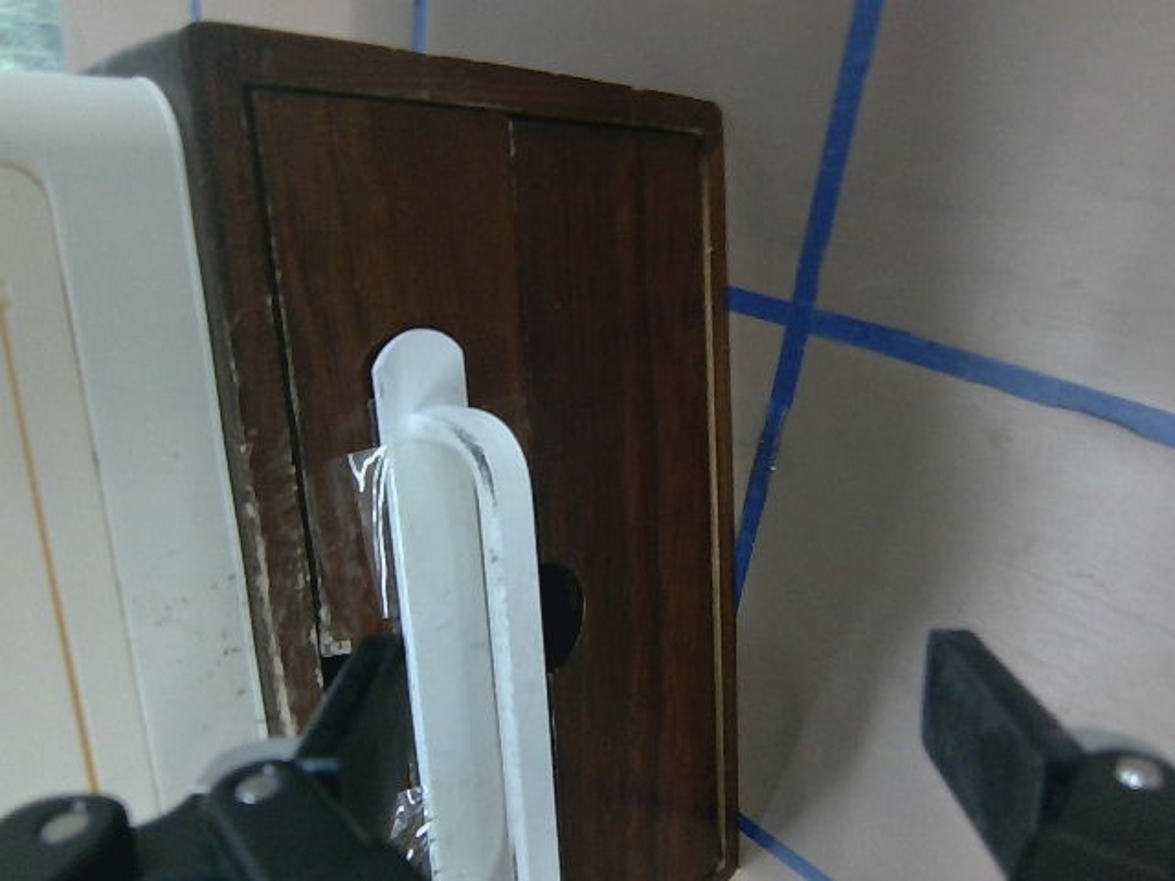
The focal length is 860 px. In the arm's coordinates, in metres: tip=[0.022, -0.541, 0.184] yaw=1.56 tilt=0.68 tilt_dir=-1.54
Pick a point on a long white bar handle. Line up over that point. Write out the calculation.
Long white bar handle: pixel (461, 604)
Where the gripper would land: (976, 449)
Error right in the image ≈ -0.093 m
Error up in the image ≈ -0.028 m
Image right, in the arm's axes = (cos(yaw), sin(yaw)) = (cos(1.56), sin(1.56)) = (0.011, 1.000)
Image up, in the arm's axes = (-sin(yaw), cos(yaw)) = (-1.000, 0.011)
Move = error right × image right + error up × image up = -0.093 × (0.011, 1.000) + (-0.028) × (-1.000, 0.011) = (0.027, -0.093) m
Target = tip + move = (0.022, -0.541) + (0.027, -0.093) = (0.049, -0.634) m
Length of the move = √(0.027² + (-0.093)²) = 0.097 m
Lined up to begin with (within 0.02 m)? 0.097 ≥ 0.02, so no
